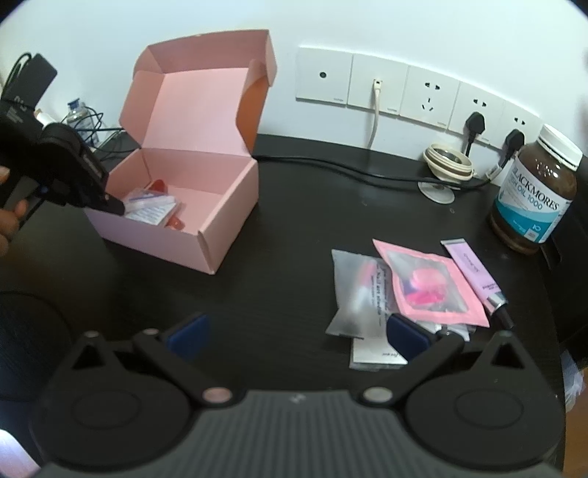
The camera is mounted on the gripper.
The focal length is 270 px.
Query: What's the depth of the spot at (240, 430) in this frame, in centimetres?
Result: 4 centimetres
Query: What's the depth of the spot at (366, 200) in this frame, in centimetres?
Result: 33 centimetres
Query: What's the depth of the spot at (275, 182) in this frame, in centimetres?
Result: 35 centimetres
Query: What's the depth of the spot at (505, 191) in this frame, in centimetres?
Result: 27 centimetres
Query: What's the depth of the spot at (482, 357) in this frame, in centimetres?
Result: 6 centimetres
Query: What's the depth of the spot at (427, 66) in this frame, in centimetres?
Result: 31 centimetres
